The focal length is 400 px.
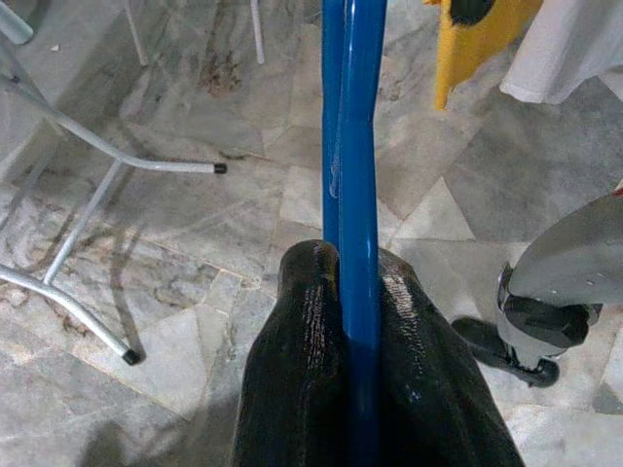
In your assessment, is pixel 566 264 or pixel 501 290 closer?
pixel 566 264

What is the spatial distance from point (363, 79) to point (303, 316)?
4.4 centimetres

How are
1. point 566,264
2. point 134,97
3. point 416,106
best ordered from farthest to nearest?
1. point 134,97
2. point 416,106
3. point 566,264

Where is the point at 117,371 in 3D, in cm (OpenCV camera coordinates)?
(-42.0, 29.7, 84.2)

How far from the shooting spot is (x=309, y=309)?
0.06 meters

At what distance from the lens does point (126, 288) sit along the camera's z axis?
0.92 meters

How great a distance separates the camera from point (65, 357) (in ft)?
2.88

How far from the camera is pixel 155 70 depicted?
1.21 m

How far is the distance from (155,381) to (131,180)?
524mm

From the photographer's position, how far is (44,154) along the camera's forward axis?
115.0cm

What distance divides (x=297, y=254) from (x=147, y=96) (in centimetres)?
126.0

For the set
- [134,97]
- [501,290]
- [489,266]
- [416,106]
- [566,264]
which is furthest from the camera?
[134,97]

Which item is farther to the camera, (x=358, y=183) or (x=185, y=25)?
(x=185, y=25)

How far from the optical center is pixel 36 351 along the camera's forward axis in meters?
0.90

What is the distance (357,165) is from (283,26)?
126.6cm

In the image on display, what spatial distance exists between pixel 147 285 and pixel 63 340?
0.22 m

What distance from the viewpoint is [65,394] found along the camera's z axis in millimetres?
844

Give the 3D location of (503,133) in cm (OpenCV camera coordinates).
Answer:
(43.5, -22.6, 91.6)

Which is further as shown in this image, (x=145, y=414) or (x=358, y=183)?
(x=145, y=414)

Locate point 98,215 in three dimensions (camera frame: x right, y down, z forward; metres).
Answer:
(-0.558, -0.041, 1.022)

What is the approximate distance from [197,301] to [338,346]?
0.86 meters

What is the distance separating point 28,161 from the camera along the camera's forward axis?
1153 millimetres

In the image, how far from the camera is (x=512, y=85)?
0.69 m
